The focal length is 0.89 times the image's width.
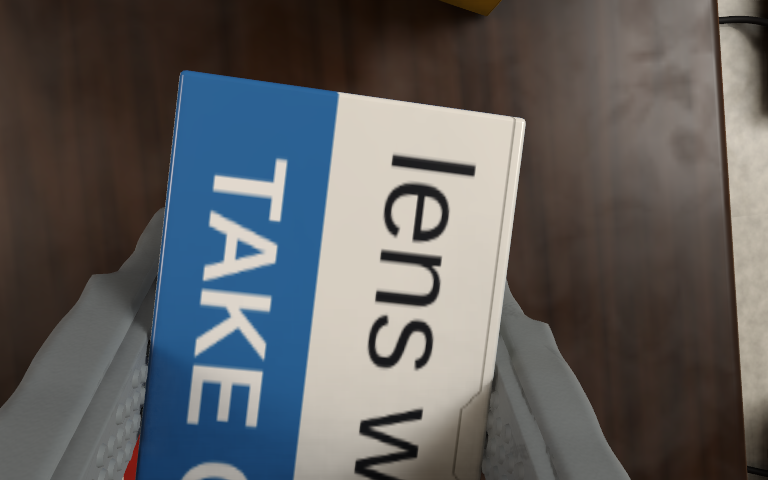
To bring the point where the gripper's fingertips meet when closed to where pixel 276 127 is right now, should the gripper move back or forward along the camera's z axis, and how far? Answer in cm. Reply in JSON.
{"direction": "back", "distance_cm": 5.8}

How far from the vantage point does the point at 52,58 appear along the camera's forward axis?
0.277m

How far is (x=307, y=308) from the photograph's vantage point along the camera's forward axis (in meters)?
0.112

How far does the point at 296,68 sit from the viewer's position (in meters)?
0.288

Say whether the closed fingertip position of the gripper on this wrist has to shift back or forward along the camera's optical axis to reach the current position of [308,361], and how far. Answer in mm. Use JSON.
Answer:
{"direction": "back", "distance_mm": 55}

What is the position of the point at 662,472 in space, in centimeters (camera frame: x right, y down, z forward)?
(12.6, 10.5, 31.2)

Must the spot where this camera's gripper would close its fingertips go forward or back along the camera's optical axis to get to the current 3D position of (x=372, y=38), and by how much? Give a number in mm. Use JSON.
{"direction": "forward", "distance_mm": 124}

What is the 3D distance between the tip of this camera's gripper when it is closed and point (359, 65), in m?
0.146

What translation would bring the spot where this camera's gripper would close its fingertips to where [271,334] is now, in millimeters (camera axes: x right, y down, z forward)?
(-4, 12, -56)

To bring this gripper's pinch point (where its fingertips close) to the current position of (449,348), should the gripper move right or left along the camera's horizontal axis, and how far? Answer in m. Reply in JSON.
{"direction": "right", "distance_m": 0.025}

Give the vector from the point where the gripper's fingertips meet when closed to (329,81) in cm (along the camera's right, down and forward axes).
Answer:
(-0.9, -7.0, 12.2)

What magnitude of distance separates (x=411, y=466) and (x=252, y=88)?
6.7cm

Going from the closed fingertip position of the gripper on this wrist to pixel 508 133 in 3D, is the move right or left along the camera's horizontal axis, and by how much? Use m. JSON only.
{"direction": "right", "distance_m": 0.035}

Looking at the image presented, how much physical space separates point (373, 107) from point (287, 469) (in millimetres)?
61

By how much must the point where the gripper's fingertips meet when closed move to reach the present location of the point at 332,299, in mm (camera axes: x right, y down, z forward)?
(6, 6, -55)

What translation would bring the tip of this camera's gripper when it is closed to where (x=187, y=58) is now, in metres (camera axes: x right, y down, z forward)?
(-0.067, -0.078, 0.116)

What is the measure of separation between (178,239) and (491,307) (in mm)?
52

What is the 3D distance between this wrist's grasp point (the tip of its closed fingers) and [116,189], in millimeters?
151

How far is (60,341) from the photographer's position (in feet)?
0.341

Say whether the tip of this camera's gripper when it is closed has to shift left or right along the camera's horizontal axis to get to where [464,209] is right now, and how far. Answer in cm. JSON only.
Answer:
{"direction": "right", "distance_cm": 2.7}
